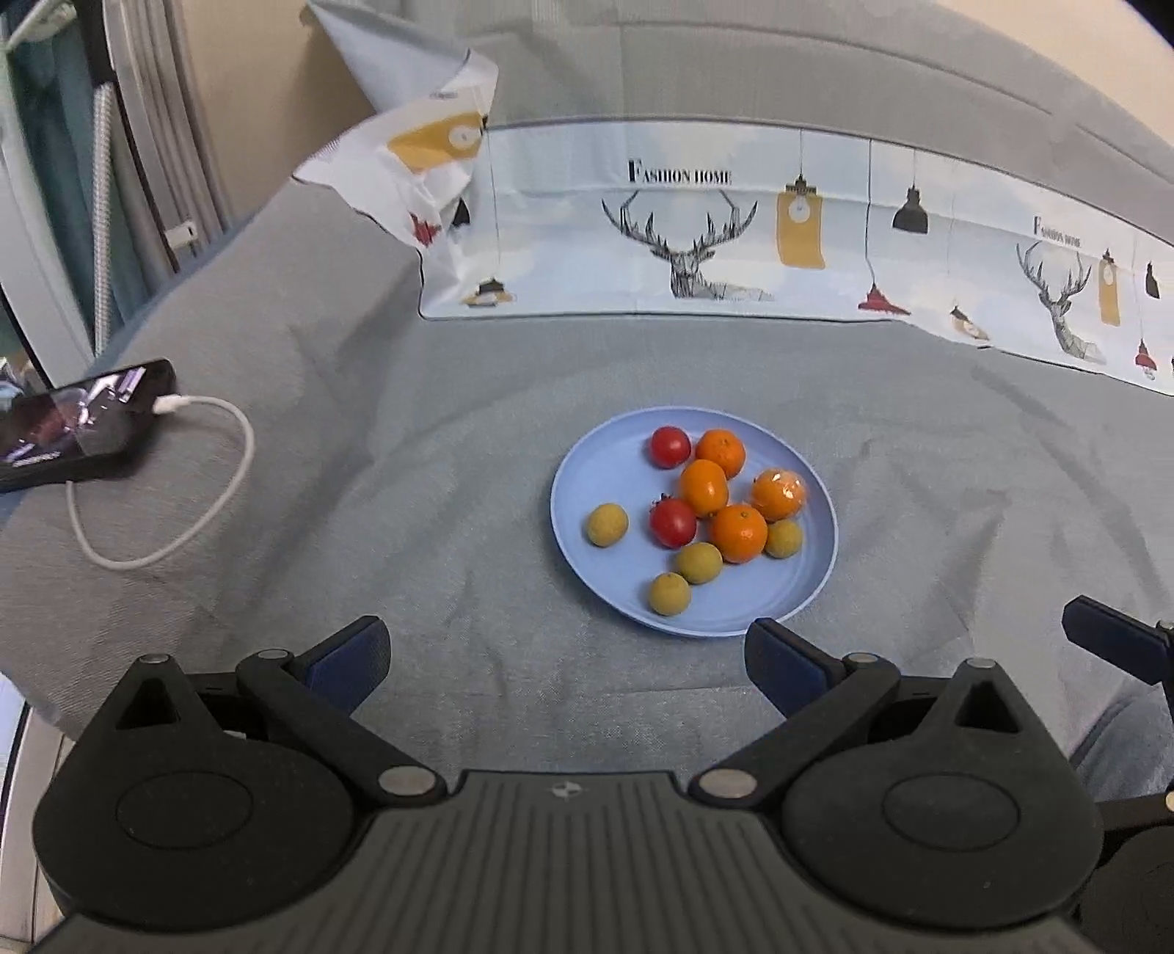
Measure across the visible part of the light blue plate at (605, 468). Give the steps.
Physical size ≈ 19.4 cm
Opposite edges: (555, 476), (832, 568)
Size in the image = sqrt((832 - 555)^2 + (568 - 476)^2) = 292 px
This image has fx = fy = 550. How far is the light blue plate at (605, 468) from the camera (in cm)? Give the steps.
Distance from the camera = focal length * physical size / size in the image = 550 * 19.4 / 292 = 36.5 cm
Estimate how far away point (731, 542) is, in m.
0.335
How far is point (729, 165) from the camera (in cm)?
54.9
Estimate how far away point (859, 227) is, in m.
0.569
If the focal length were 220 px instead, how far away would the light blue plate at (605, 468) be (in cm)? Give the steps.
Distance from the camera = focal length * physical size / size in the image = 220 * 19.4 / 292 = 14.6 cm
